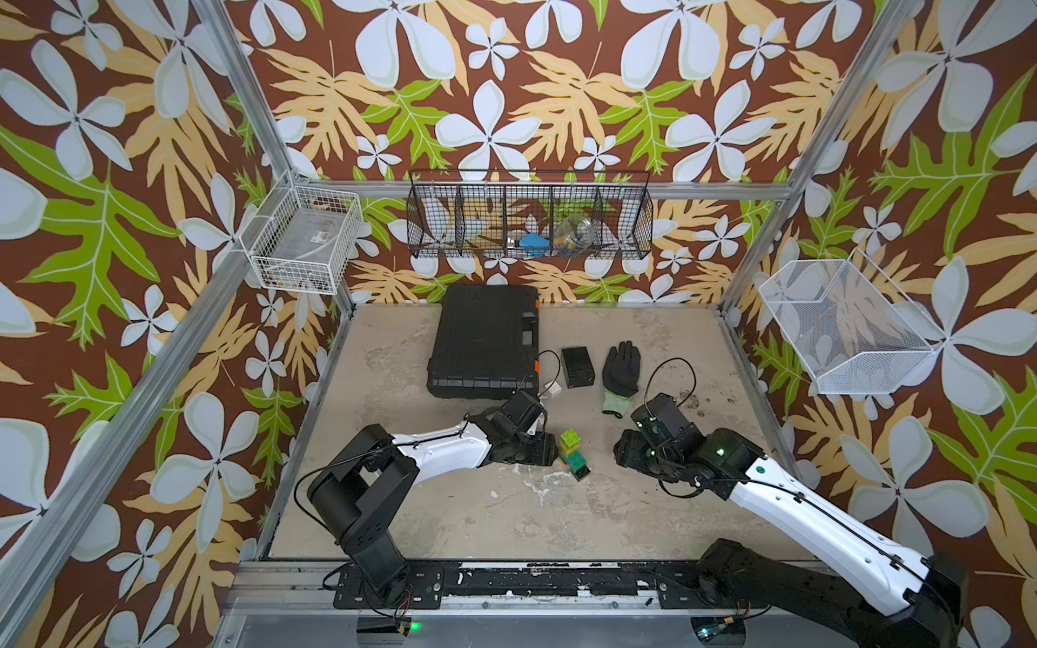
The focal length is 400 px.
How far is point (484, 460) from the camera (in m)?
0.646
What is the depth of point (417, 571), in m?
0.769
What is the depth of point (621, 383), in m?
1.033
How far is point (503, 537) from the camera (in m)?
0.819
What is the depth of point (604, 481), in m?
0.890
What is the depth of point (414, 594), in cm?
74.1
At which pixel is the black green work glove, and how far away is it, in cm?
(621, 372), 105.9 cm
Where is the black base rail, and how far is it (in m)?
(374, 585), 0.622 m
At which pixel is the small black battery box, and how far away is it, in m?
(579, 372), 1.013 m
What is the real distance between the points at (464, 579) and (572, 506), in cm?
26.1
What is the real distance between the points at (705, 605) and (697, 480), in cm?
37.8
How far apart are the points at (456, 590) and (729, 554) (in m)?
0.496
